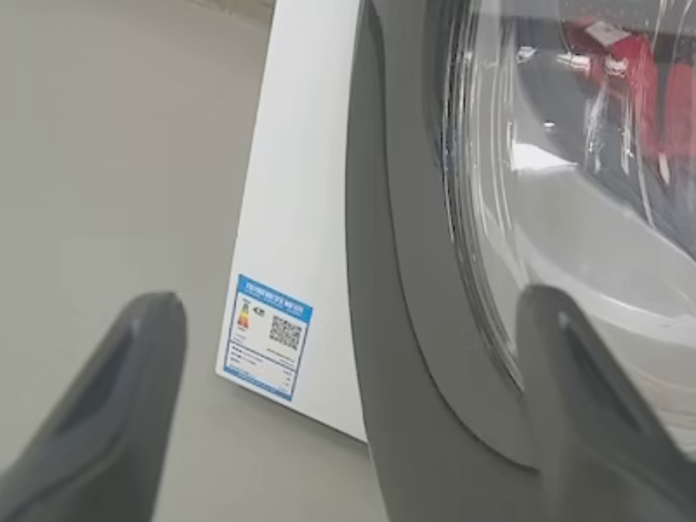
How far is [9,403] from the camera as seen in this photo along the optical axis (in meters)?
0.65

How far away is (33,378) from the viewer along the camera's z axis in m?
0.68

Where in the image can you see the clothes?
(643, 91)

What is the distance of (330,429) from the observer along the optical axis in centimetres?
72.3

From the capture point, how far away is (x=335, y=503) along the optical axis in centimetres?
66.7

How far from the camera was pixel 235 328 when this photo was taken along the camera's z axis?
674 mm

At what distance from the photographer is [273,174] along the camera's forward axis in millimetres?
591

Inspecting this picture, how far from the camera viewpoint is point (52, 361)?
0.69 metres

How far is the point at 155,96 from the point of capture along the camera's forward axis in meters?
1.05
